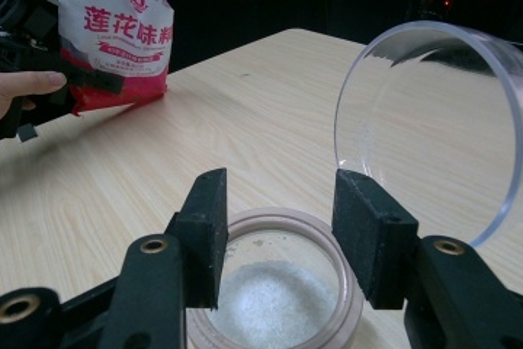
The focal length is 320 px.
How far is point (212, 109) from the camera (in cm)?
43.7
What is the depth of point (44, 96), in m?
0.356
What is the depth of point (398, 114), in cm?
13.8
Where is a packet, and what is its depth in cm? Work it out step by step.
Pixel: (116, 32)
Endpoints: (64, 57), (169, 57)
Apparent size = 169 − 64 = 105 px
Real size ≈ 12.0 cm
Distance = focal length × real size / apparent size = 320 × 12.0 / 105 = 36.6 cm
